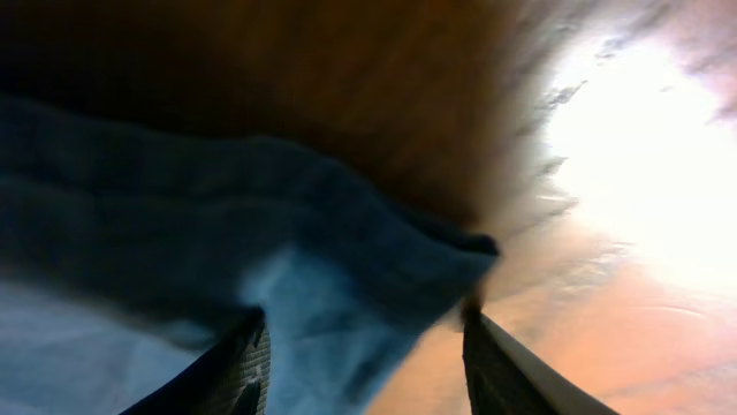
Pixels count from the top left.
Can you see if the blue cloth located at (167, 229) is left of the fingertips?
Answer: Yes
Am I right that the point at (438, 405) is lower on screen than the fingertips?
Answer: Yes
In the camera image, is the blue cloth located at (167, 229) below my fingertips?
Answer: No
